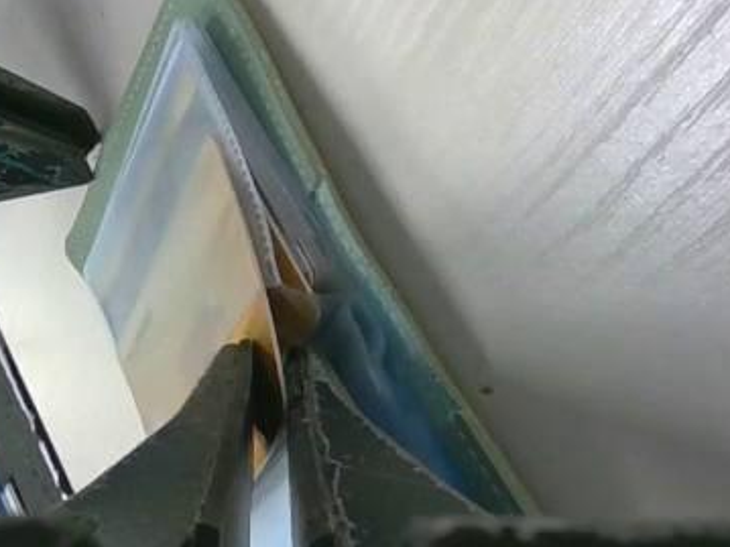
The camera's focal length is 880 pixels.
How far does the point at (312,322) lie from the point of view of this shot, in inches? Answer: 5.8 in
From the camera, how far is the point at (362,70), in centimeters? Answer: 14.6 cm
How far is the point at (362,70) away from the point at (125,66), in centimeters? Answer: 8.2 cm
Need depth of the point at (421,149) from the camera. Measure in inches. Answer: 5.5 in
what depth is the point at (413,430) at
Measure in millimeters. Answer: 139 mm
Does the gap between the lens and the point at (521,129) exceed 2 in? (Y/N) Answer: Y
